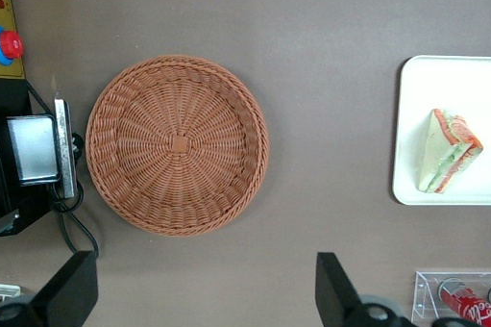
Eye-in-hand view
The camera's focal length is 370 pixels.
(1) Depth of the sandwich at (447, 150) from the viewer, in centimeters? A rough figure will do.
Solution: Approximately 58 cm
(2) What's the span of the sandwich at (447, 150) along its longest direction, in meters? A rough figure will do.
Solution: Approximately 0.13 m
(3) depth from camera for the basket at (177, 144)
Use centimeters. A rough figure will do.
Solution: Approximately 63 cm
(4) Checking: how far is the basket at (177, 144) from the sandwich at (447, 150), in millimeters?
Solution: Approximately 433 mm
